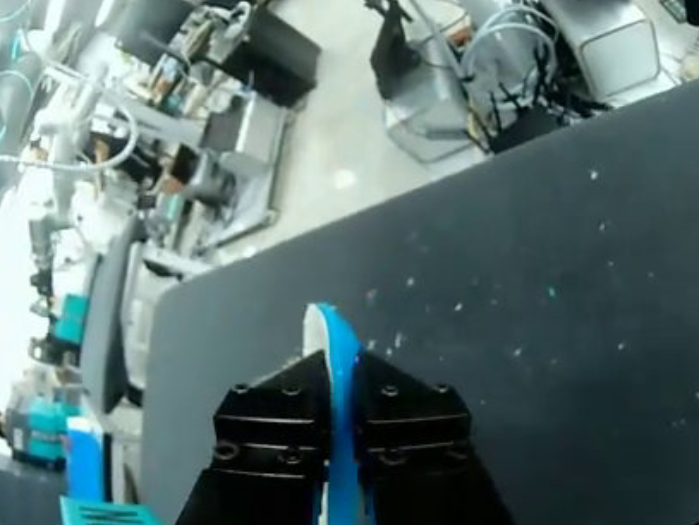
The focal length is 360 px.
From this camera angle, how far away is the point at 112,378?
96.9 centimetres

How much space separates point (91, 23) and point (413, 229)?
631.2 cm

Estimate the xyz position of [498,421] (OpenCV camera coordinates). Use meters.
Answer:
(0.075, 0.082, 0.161)

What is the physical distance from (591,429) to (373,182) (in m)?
1.32

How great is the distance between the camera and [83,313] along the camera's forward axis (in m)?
2.11

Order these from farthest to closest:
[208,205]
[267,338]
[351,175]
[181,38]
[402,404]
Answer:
[208,205] → [181,38] → [351,175] → [267,338] → [402,404]

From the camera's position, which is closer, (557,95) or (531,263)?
(531,263)

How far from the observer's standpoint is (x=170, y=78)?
1940 millimetres

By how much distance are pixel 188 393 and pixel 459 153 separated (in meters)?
0.94

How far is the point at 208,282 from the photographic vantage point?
45.7 cm

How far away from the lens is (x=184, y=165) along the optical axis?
7.159ft

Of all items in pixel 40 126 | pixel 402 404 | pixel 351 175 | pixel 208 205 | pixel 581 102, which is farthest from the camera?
pixel 208 205

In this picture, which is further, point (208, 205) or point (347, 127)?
point (208, 205)

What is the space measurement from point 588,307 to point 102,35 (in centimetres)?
655.8

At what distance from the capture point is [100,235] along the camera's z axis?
3.77 meters

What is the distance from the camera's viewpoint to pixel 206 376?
0.39 meters

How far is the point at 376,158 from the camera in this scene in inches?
55.71

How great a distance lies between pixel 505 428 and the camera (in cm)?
15.7

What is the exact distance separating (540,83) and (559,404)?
93.2 cm

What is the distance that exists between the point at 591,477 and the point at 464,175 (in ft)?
0.62

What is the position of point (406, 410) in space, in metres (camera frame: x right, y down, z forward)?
(0.013, 0.036, 0.081)

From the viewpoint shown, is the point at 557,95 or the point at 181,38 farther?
the point at 181,38

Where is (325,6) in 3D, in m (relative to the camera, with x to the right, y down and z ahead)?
(-0.184, -2.059, 2.397)
